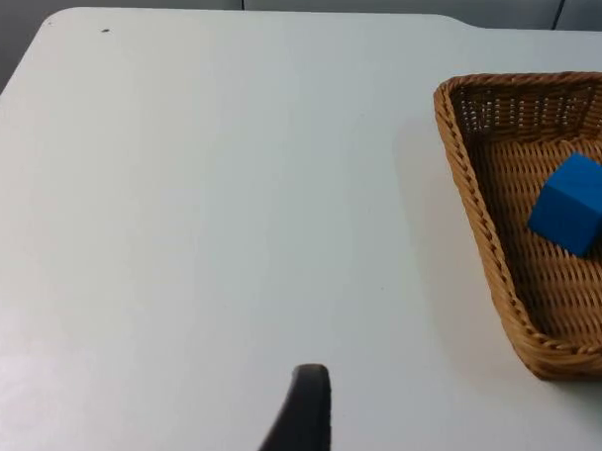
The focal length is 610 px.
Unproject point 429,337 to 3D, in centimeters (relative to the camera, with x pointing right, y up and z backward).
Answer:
(9.5, -8.3, -45.1)

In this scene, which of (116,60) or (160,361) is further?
(116,60)

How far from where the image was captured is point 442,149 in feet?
1.947

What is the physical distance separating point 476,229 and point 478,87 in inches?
6.91

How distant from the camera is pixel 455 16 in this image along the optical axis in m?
0.803

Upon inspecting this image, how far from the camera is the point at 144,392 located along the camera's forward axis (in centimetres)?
42.0

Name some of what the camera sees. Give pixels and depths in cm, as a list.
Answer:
- blue cube [575, 204]: 46.1 cm
- basket [474, 210]: 45.6 cm

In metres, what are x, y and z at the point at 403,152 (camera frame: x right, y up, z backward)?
(0.099, 0.070, -0.590)

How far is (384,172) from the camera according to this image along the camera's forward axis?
0.571m

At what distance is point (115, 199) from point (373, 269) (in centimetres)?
23.9

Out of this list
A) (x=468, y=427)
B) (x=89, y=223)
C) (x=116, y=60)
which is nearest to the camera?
(x=468, y=427)

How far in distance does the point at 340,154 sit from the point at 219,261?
170 millimetres

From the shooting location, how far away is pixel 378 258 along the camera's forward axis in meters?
0.501

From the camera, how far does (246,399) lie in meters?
0.418

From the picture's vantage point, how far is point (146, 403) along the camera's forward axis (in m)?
0.416

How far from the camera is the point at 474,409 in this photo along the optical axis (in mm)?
414

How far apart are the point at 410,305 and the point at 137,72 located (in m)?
0.409

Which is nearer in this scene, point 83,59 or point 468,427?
point 468,427
